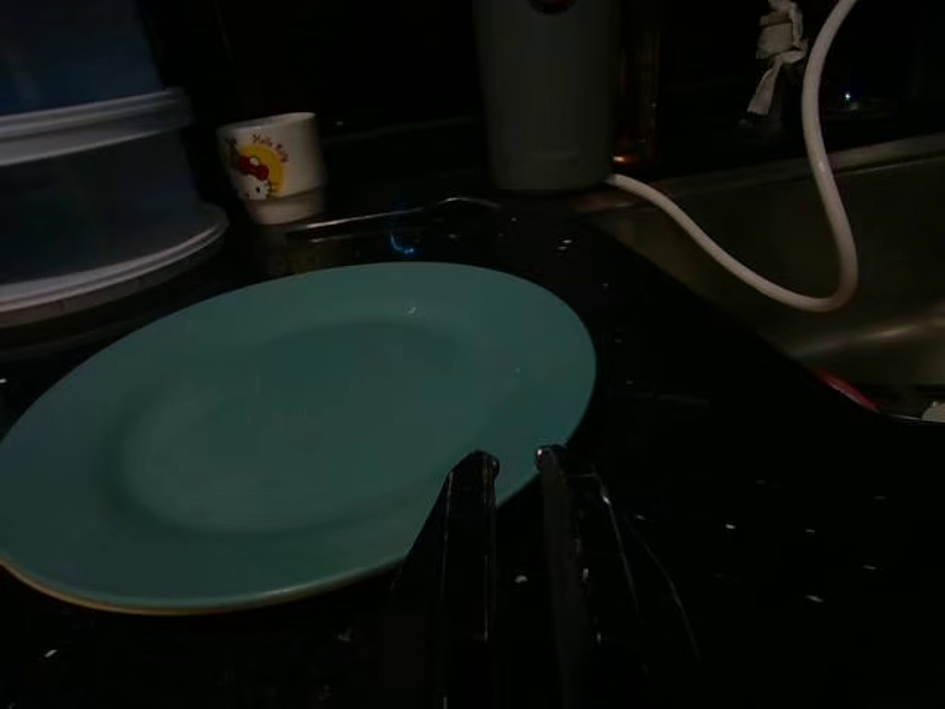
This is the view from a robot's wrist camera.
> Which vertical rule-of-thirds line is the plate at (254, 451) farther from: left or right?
Right.
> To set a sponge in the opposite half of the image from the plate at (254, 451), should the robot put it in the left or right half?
Right.
